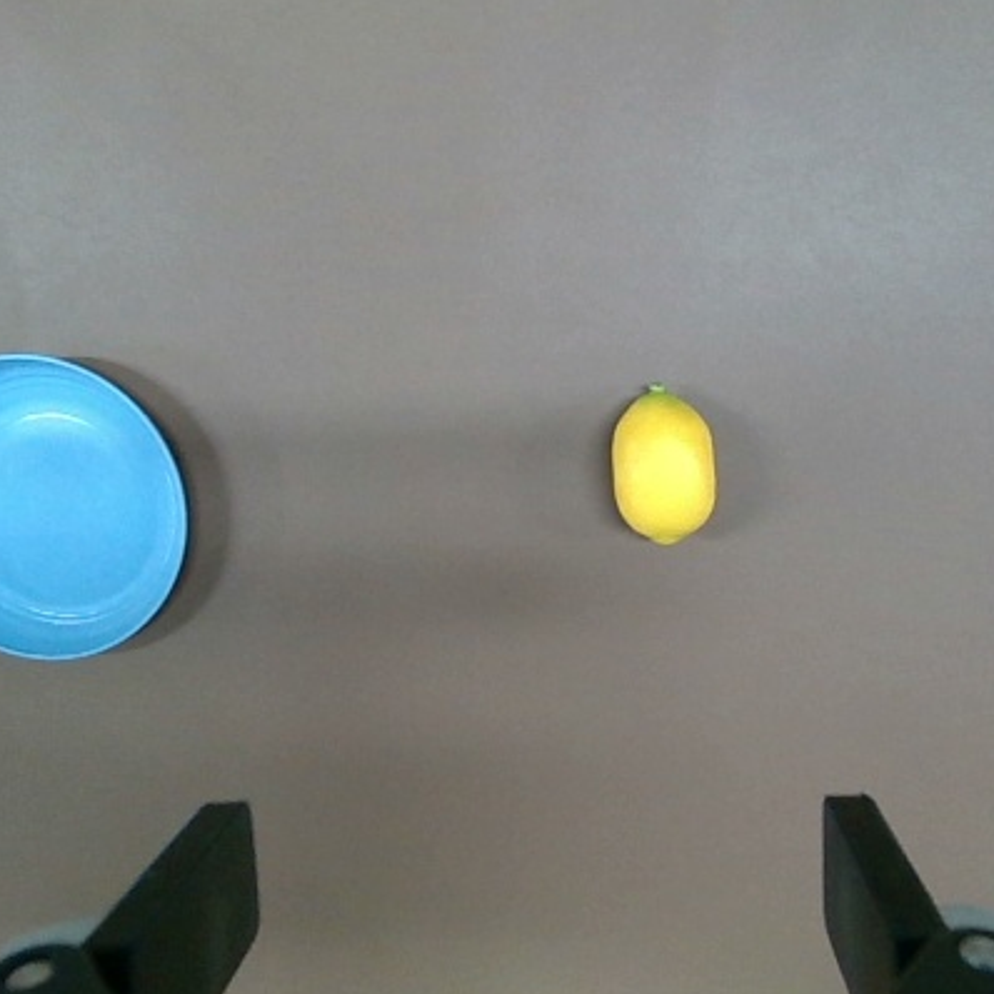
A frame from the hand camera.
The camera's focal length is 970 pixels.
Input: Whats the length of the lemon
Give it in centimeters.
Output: That's around 8.9 centimetres.
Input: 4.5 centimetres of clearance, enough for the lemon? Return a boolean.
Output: False
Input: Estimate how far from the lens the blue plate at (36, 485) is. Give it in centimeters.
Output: Close to 62.1 centimetres.
